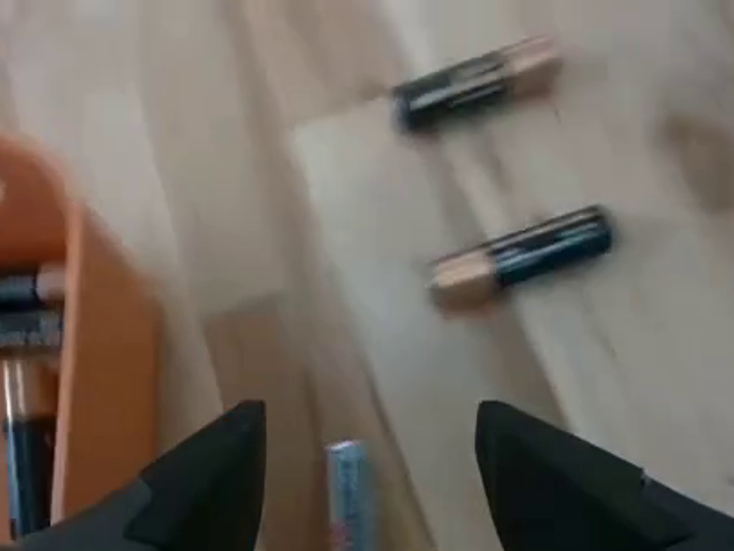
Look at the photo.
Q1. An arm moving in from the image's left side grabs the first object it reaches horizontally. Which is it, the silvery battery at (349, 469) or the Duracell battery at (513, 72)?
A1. the silvery battery

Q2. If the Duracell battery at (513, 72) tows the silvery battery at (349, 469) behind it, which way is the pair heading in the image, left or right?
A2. right

